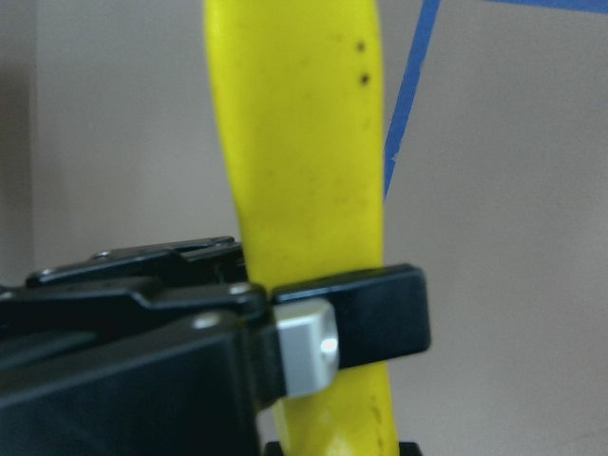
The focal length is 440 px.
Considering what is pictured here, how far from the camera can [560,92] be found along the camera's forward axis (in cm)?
24.2

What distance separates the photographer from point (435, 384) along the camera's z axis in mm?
289

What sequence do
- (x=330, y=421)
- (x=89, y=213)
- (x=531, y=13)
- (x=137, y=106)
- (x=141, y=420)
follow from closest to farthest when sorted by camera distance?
1. (x=141, y=420)
2. (x=330, y=421)
3. (x=531, y=13)
4. (x=137, y=106)
5. (x=89, y=213)

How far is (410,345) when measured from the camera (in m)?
0.097

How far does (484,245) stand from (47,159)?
38.1cm

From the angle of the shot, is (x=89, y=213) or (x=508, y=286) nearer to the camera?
(x=508, y=286)

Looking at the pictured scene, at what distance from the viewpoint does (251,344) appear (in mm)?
82

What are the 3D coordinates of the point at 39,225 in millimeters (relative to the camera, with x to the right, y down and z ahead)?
(-255, -1, 421)

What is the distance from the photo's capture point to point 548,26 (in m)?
0.241

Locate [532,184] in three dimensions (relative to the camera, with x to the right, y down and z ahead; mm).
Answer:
(132, -24, 253)

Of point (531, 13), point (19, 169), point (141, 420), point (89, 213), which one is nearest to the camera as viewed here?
point (141, 420)

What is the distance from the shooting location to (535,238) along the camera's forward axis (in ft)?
0.840

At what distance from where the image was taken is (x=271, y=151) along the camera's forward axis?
10.1 cm

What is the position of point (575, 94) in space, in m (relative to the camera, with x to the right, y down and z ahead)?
(0.149, -0.073, 0.240)

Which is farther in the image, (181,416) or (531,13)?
(531,13)

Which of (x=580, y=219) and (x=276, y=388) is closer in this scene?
(x=276, y=388)

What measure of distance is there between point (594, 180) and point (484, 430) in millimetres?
168

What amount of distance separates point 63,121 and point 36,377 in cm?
38.3

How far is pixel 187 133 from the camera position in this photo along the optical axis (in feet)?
1.122

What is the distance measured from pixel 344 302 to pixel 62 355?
5.5 cm

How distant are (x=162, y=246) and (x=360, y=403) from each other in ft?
0.233

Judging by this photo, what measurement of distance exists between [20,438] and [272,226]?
62 mm

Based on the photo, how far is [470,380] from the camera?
0.280m
